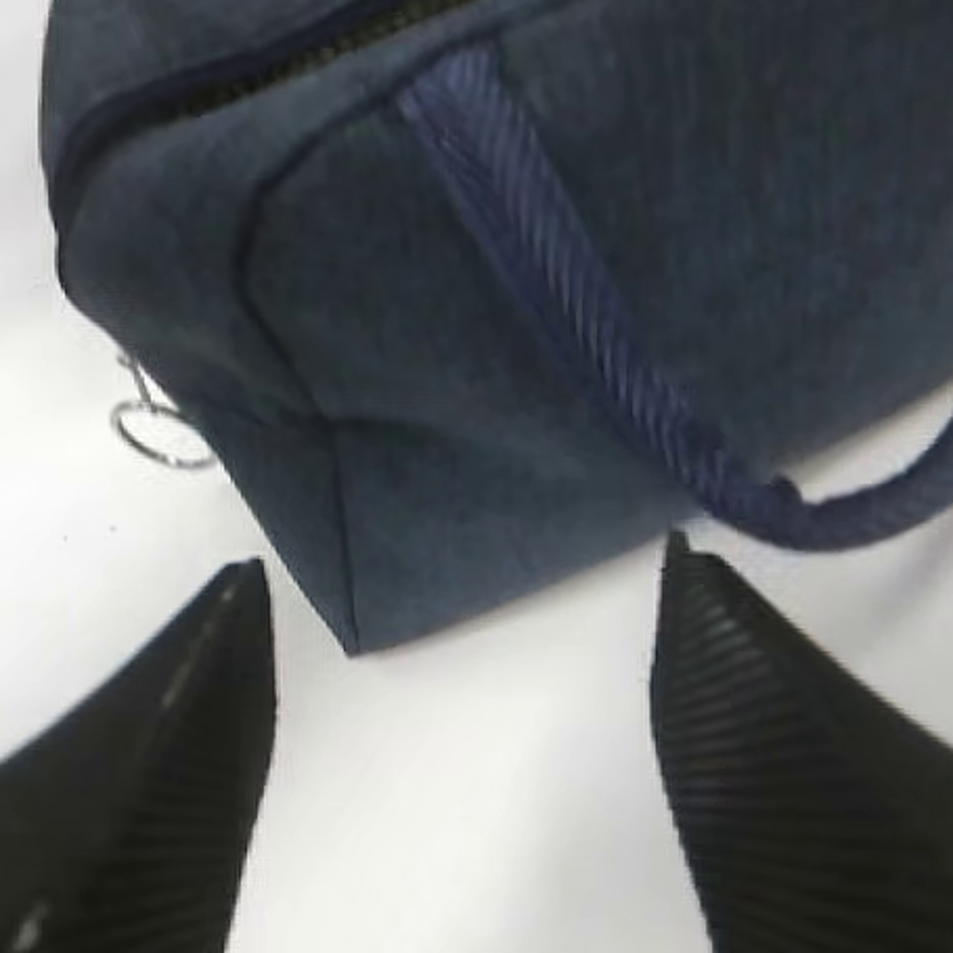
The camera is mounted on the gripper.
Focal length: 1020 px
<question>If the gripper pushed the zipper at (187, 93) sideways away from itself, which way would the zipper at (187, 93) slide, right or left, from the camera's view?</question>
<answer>left</answer>
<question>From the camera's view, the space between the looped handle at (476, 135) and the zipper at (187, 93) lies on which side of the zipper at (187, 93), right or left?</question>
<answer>right</answer>
